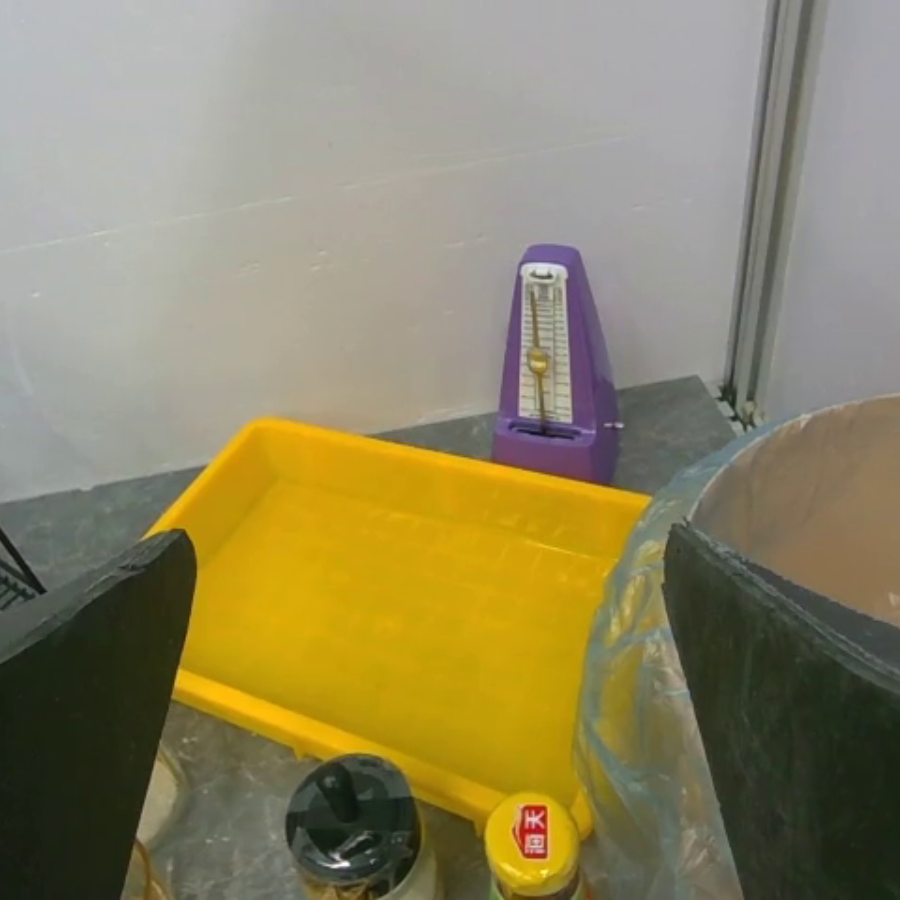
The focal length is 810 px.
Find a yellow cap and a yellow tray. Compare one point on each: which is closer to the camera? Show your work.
Yellow cap: pixel (533, 835), depth ≈ 28.0 cm
Yellow tray: pixel (405, 563), depth ≈ 62.9 cm
Comparison: 28.0 < 62.9
Closer: yellow cap
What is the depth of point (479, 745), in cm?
50.9
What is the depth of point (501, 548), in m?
0.628
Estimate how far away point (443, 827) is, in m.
0.476
